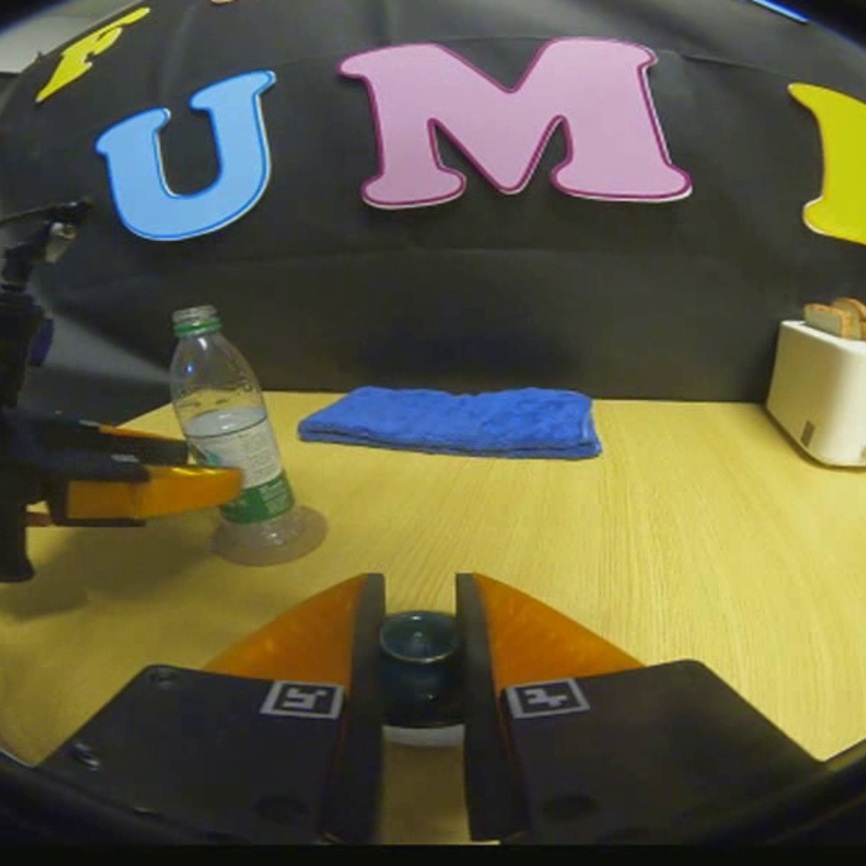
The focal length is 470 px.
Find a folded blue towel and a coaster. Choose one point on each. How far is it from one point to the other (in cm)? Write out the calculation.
Folded blue towel: at (454, 419), depth ≈ 55.0 cm
Coaster: at (267, 535), depth ≈ 34.7 cm
Difference across the image ≈ 19.2 cm
Depth difference = 55.0 − 34.7 = 20.3 cm
Distance = √(difference across the image² + depth difference²) = √(19.2² + 20.3²) = 27.9 cm
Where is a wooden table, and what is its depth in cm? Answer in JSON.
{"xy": [723, 573], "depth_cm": 27.0}
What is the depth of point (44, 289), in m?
0.694
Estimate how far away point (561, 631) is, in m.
0.100
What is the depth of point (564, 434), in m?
0.481
